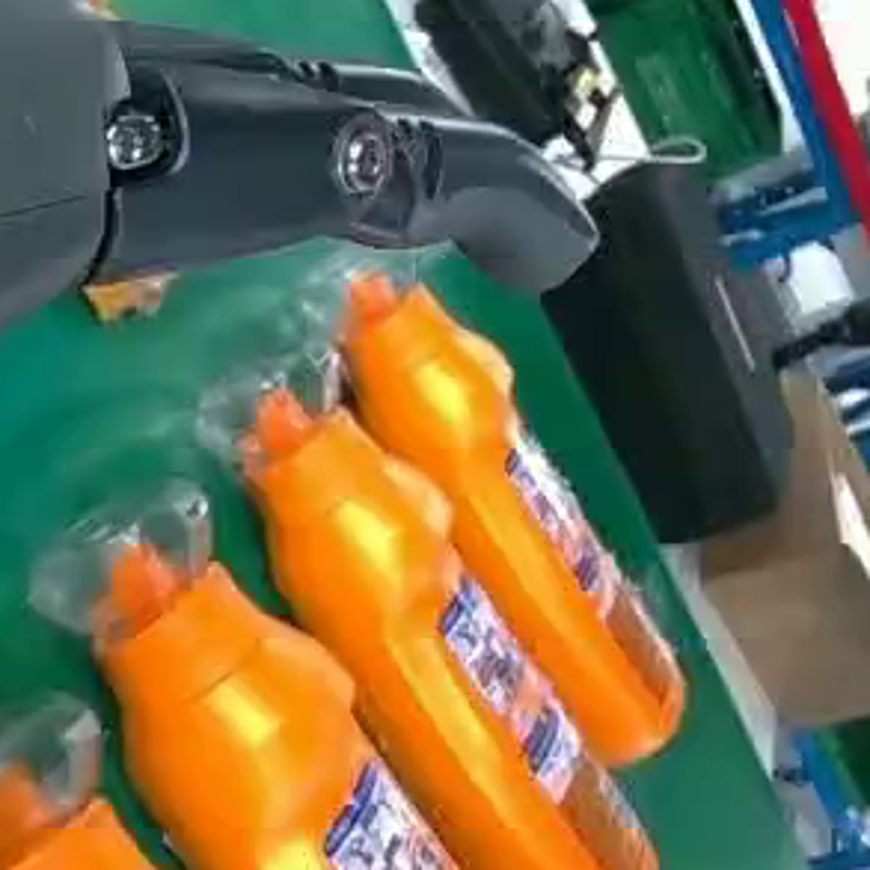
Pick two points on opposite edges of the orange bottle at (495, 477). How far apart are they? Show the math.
Actual size ≈ 26.0 cm
Opposite edges: (355, 277), (673, 732)
Size in pixels = sqrt((673 - 355)^2 + (732 - 277)^2) = 555 px
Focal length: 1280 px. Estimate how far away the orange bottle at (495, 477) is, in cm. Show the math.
Distance from the camera = focal length * actual size / size in pixels = 1280 * 26.0 / 555 = 60.0 cm
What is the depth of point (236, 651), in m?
0.380
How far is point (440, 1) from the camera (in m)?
0.786
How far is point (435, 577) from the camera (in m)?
0.470
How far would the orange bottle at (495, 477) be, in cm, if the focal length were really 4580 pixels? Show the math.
Distance from the camera = focal length * actual size / size in pixels = 4580 * 26.0 / 555 = 214.6 cm
